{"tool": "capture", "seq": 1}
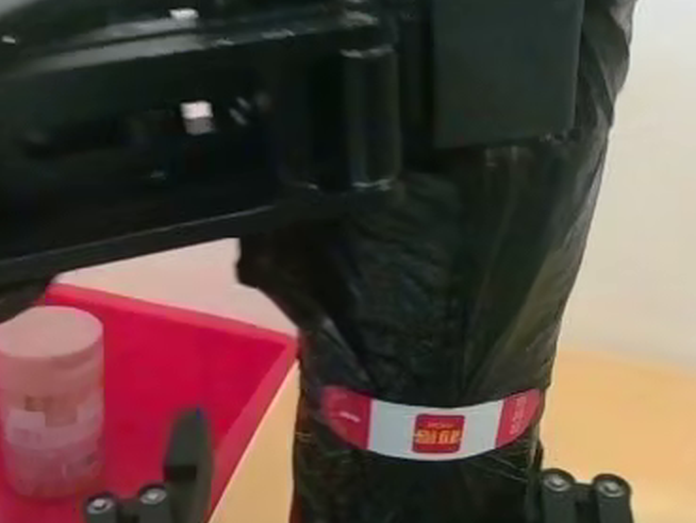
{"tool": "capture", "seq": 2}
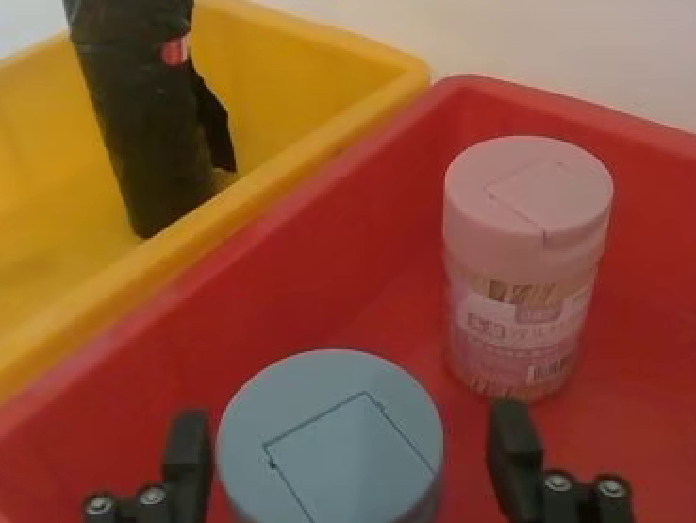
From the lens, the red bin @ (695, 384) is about 26 centimeters away.
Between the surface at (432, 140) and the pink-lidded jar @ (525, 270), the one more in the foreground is the pink-lidded jar @ (525, 270).
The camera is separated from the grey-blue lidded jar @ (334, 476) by 15 centimeters.
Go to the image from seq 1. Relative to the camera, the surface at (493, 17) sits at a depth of 9 centimeters.
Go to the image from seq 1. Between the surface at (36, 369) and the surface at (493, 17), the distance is 28 centimeters.
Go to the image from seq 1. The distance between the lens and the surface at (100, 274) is 51 centimeters.
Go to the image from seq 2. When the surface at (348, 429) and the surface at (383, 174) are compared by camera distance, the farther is the surface at (383, 174).
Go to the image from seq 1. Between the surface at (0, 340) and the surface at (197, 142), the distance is 28 centimeters.
